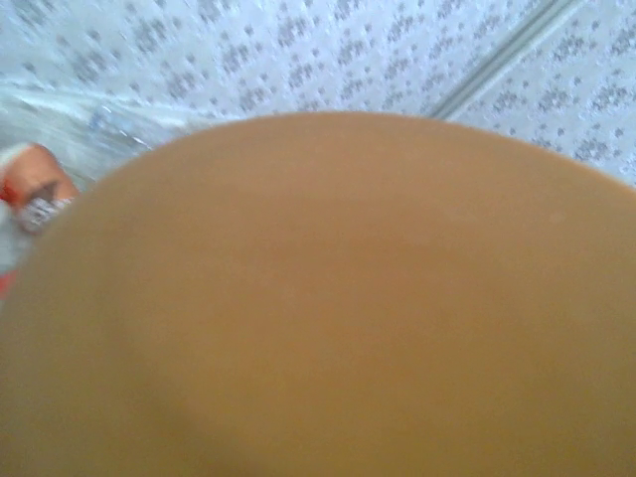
The distance from the camera to the point at (198, 54) is 0.521 m.
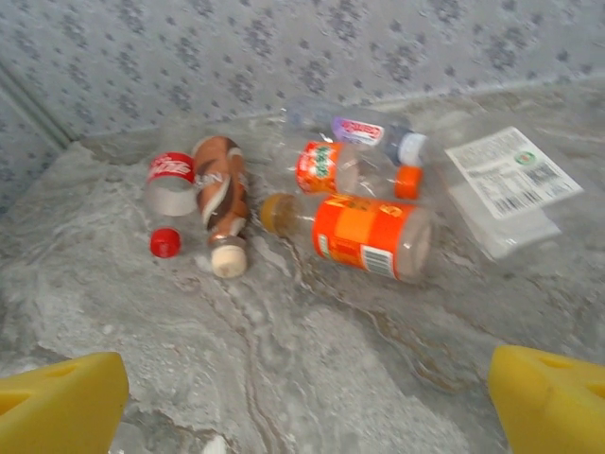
The distance from the camera to the point at (268, 77) is 0.521 m.
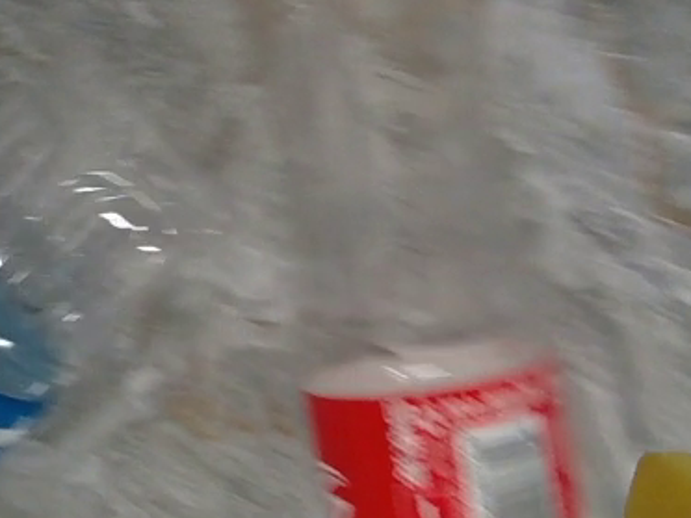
The distance from the camera to the point at (597, 303) is 0.223 m.
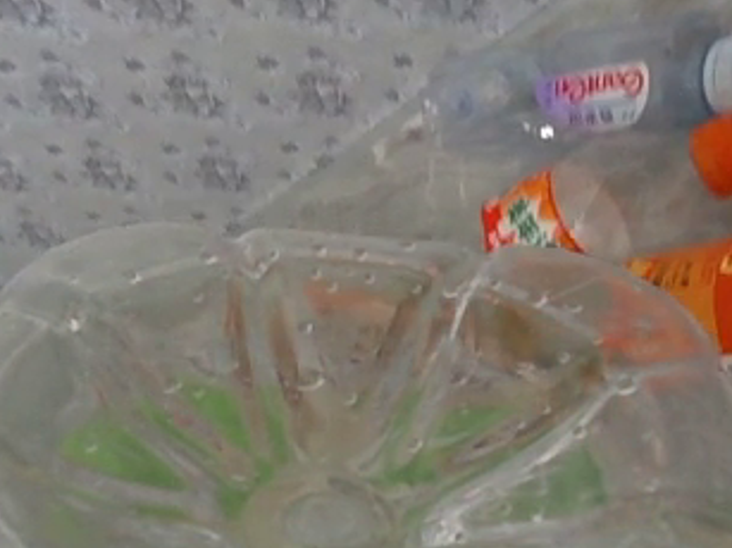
The distance from the camera to the point at (444, 208) is 0.548 m.
